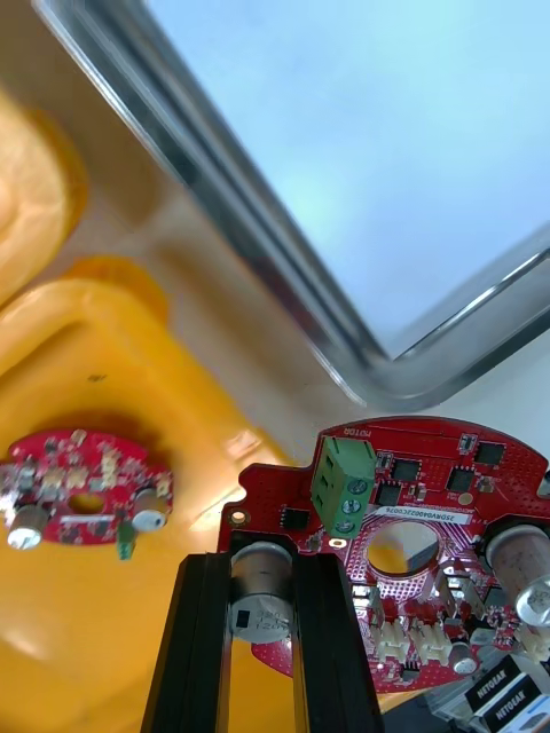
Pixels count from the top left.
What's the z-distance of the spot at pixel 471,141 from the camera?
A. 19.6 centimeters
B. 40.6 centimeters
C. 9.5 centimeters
A
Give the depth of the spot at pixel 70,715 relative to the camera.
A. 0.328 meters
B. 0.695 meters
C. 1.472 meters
A
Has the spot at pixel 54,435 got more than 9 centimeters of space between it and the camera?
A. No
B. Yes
B
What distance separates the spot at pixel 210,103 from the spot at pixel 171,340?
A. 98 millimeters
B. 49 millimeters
A
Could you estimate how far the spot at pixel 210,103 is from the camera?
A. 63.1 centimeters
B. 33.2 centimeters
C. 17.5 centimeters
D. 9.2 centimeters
C
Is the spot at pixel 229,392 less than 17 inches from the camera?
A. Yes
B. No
A
